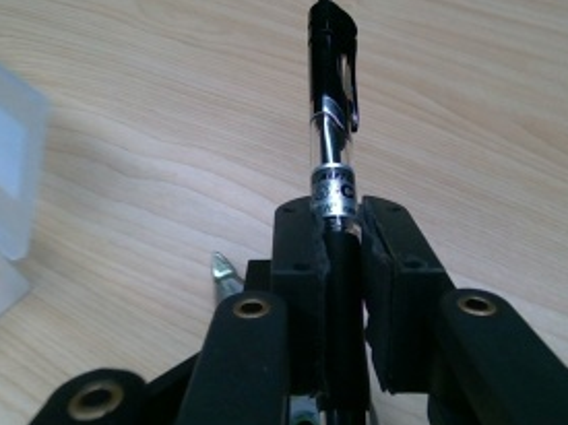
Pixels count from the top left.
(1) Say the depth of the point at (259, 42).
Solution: 11.4 inches
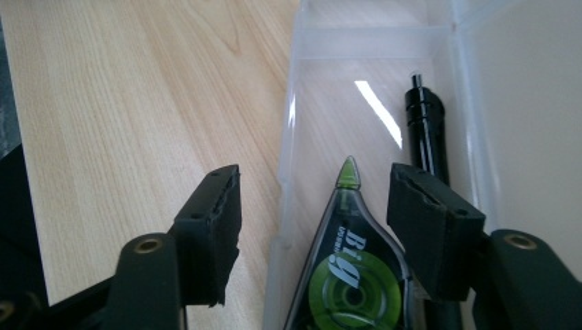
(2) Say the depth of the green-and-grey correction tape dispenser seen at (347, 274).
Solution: 3.3 inches
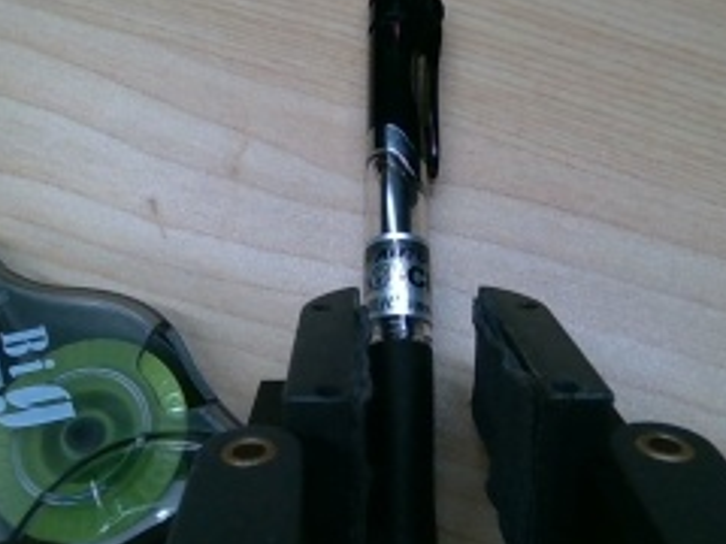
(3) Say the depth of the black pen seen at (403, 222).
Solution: 4.1 inches
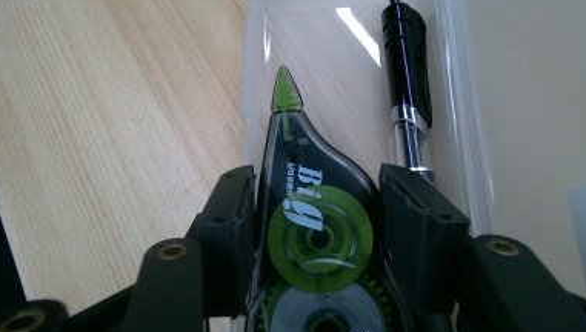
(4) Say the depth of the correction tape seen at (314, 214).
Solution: 3.5 inches
